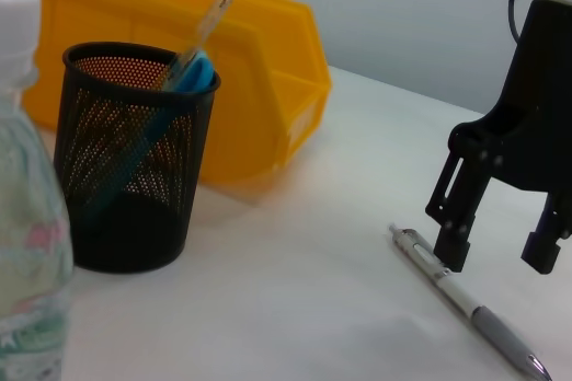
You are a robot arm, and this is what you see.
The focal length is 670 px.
Q1. How much length does the pen holder have?
A1. 13 centimetres

Q2. Depth of the pen holder from the viewer?
A2. 32 centimetres

Q3. Does the pen holder have a width larger than 3 centimetres? Write 1 for yes and 0 for no.
A3. 1

